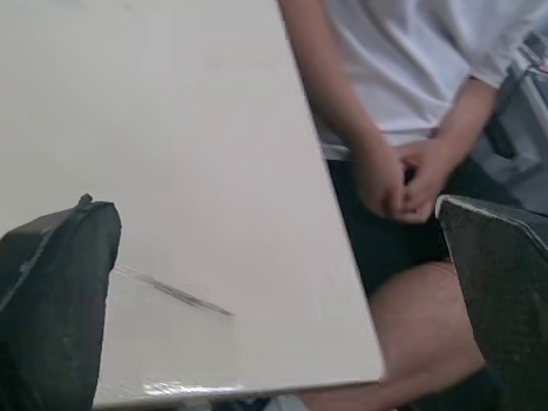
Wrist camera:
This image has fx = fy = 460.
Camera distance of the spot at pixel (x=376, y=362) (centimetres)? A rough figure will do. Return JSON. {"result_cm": 26}
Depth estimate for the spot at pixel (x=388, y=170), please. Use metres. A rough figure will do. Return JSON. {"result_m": 0.66}
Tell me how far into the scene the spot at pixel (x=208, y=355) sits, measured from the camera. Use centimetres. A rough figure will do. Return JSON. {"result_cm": 20}
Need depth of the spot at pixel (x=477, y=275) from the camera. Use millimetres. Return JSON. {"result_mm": 89}
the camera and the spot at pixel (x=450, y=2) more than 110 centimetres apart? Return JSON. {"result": false}
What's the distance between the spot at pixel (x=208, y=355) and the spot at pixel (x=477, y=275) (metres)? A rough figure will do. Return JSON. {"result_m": 0.14}
